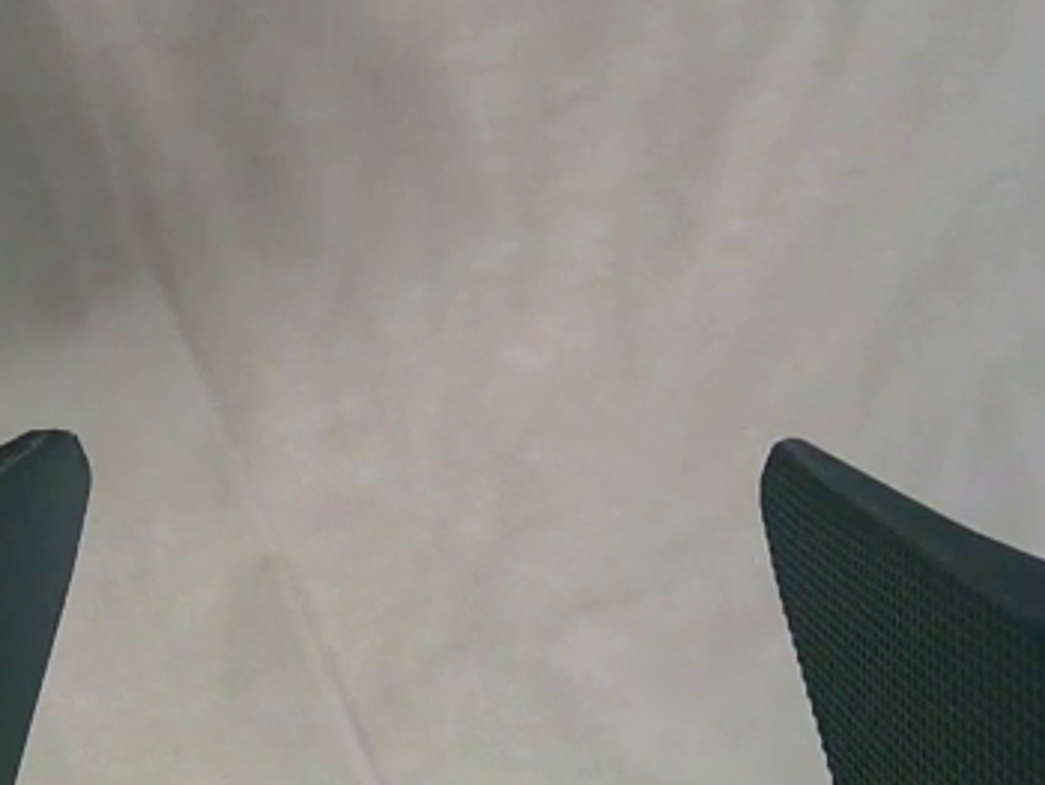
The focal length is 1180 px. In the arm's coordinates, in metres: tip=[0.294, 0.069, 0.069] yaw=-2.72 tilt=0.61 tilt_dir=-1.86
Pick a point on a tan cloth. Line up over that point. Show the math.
Tan cloth: pixel (577, 117)
Going straight down, the gripper lands at: (274, 297)
Offset right in the image ≈ 0.056 m
Offset up in the image ≈ 0.025 m
Image right, in the arm's axes = (cos(yaw), sin(yaw)) = (cos(-2.72), sin(-2.72)) = (-0.912, -0.409)
Image up, in the arm's axes = (-sin(yaw), cos(yaw)) = (0.409, -0.912)
Move = offset right × image right + offset up × image up = 0.056 × (-0.912, -0.409) + 0.025 × (0.409, -0.912) = (-0.041, -0.046) m
Goal = tip + move = (0.294, 0.069) + (-0.041, -0.046) = (0.253, 0.023) m
Length of the move = √((-0.041)² + (-0.046)²) = 0.062 m
Lined up before moving (within 0.02 m)? 0.062 ≥ 0.02, so no
